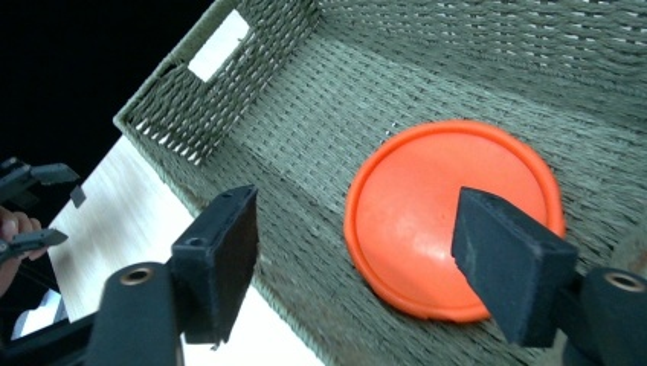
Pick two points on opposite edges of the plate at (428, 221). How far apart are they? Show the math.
Actual size ≈ 14.9 cm
Edge pixels: (375, 293), (519, 141)
Apparent size = sqrt((519 - 375)^2 + (293 - 141)^2) = 209 px
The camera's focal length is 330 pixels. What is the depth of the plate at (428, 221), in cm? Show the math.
Distance = focal length * actual size / apparent size = 330 * 14.9 / 209 = 23.5 cm
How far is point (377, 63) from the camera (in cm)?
35.3
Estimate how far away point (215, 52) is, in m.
0.52
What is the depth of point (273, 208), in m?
0.34
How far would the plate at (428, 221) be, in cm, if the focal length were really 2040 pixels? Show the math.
Distance = focal length * actual size / apparent size = 2040 * 14.9 / 209 = 145.4 cm
